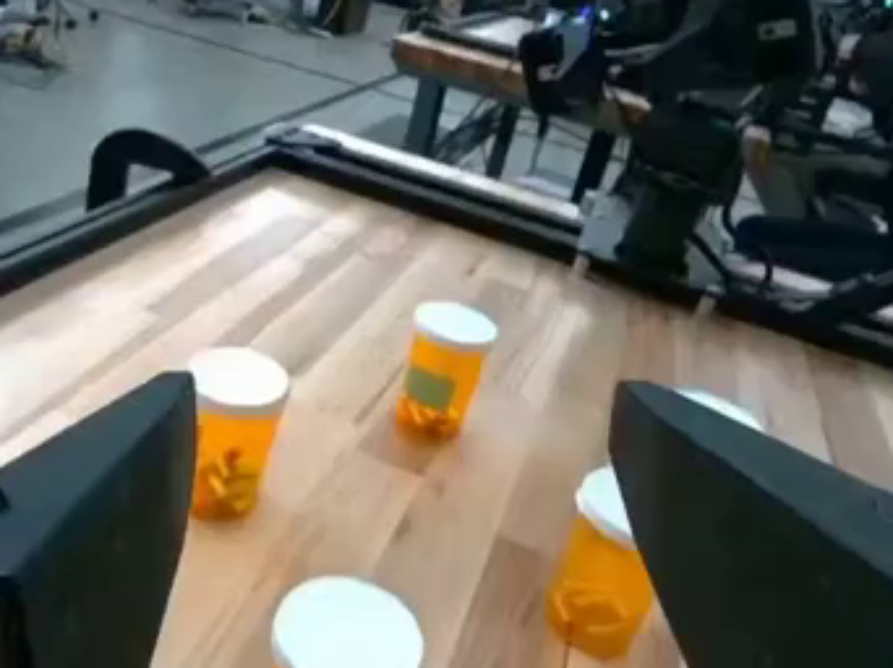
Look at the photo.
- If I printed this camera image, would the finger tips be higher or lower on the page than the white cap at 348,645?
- Higher.
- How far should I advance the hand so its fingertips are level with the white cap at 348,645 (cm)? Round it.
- 10 centimeters.
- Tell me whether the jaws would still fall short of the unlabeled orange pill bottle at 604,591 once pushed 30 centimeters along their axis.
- No.
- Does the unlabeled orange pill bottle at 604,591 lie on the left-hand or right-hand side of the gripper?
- Right.
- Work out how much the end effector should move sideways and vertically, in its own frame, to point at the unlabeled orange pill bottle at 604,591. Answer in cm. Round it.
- 9 centimeters right, then 18 centimeters down.
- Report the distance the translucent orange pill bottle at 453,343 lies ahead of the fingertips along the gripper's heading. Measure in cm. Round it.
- 30 centimeters.
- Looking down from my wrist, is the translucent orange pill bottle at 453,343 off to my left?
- No.
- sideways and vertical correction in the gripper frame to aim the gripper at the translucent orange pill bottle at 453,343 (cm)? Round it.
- 5 centimeters right, then 13 centimeters down.
